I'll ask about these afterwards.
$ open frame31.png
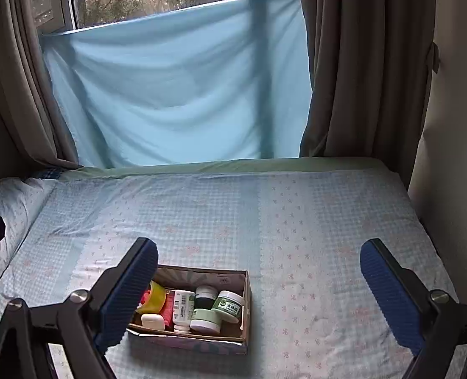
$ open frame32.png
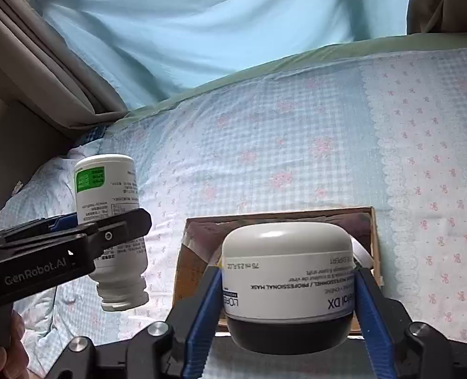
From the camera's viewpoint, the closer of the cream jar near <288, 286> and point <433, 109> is the cream jar near <288, 286>.
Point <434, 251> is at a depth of 34.0cm.
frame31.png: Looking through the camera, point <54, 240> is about 80.9cm away.
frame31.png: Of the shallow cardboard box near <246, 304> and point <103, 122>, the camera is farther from point <103, 122>.
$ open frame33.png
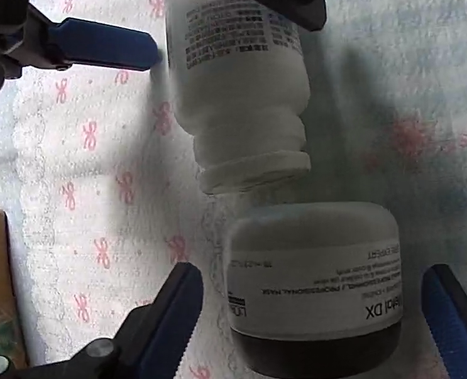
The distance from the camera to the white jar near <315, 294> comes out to 9.0cm.
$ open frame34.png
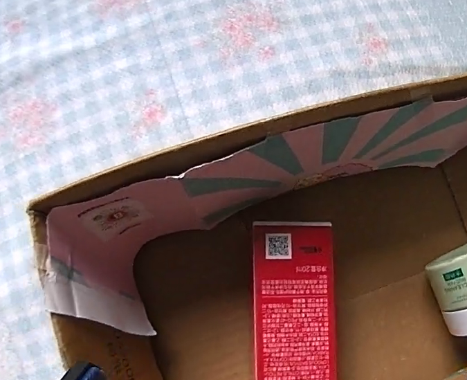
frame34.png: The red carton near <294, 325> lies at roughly 19.7cm from the camera.
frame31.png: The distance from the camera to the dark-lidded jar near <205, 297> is 57.2cm.
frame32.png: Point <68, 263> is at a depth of 12.2cm.
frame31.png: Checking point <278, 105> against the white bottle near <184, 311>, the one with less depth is the white bottle near <184, 311>.
